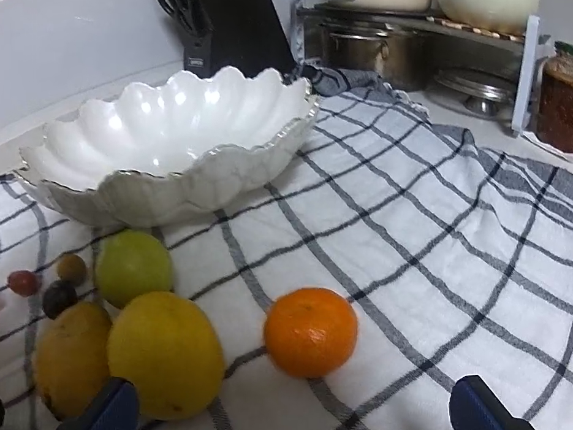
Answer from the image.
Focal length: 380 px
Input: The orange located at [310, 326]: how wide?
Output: 1.7in
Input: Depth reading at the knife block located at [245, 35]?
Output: 17.9in
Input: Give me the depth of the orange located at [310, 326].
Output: 6.7in
